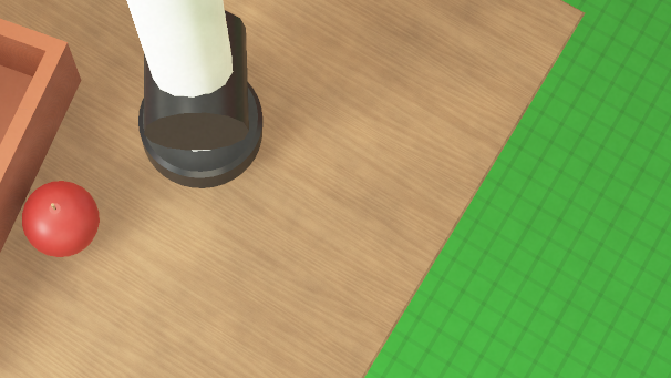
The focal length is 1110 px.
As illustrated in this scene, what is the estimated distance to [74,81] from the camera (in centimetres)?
93.3

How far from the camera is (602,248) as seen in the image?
5.939ft

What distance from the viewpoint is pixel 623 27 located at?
1937mm

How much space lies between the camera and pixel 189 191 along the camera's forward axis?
925mm

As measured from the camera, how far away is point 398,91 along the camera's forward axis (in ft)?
3.170

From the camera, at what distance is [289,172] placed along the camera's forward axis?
3.073 feet

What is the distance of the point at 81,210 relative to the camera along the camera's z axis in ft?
2.826

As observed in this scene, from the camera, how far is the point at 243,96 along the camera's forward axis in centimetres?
81.8
